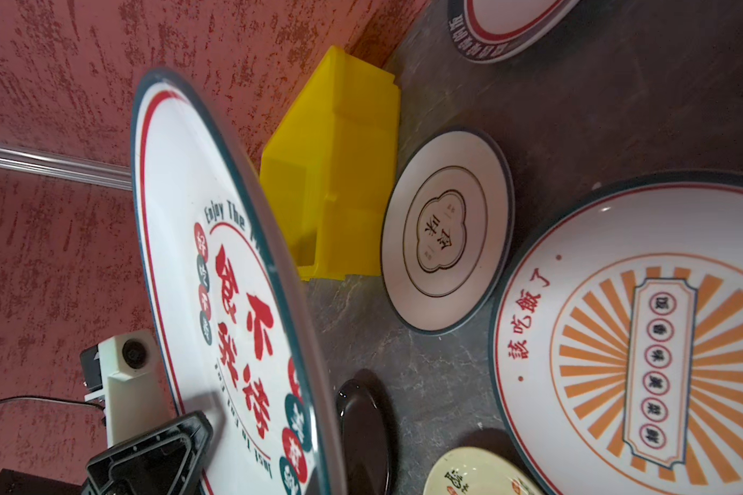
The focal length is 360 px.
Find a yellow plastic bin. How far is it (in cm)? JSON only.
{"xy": [331, 149], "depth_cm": 38.6}
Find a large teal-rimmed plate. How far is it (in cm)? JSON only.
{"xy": [689, 467], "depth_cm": 17.1}
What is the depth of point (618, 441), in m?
0.199
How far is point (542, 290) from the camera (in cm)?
24.6
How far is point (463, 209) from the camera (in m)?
0.323
